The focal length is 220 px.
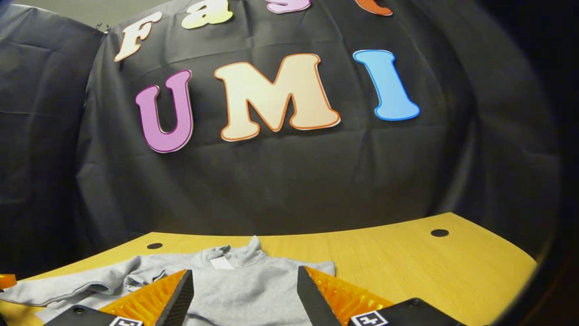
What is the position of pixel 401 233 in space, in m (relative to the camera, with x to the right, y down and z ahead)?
(0.342, 0.220, 0.528)

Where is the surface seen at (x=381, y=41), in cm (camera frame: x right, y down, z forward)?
(40.0, -54.3, 65.6)

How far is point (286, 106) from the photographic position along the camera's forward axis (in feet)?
2.147

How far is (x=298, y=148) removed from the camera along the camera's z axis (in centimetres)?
65.3

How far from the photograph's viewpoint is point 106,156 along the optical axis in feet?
2.204

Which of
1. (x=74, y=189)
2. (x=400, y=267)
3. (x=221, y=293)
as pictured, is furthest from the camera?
(x=74, y=189)

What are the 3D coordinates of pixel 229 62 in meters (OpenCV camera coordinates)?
(-0.193, -0.418, 0.667)

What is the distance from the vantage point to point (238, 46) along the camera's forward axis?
67.0 cm

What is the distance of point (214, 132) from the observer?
0.667 metres

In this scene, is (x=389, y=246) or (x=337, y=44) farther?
(x=337, y=44)

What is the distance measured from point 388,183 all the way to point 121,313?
71.4 cm

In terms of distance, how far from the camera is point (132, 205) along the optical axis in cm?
69.4

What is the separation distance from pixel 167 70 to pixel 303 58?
0.525 meters

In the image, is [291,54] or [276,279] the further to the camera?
[291,54]

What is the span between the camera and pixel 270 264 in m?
0.420

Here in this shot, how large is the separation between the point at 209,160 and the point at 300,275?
1.995 ft

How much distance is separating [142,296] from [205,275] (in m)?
0.343

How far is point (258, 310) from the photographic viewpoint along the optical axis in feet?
0.838

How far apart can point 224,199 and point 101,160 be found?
24.57 inches

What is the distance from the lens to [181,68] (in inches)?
26.28

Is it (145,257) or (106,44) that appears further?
(106,44)

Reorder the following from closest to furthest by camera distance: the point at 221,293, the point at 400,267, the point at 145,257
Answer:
1. the point at 221,293
2. the point at 400,267
3. the point at 145,257

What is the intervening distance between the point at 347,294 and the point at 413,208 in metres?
0.680
